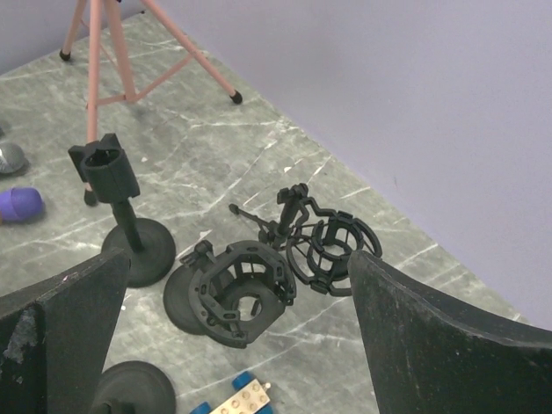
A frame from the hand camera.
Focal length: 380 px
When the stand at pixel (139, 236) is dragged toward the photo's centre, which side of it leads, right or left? right
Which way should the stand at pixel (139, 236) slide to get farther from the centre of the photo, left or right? left
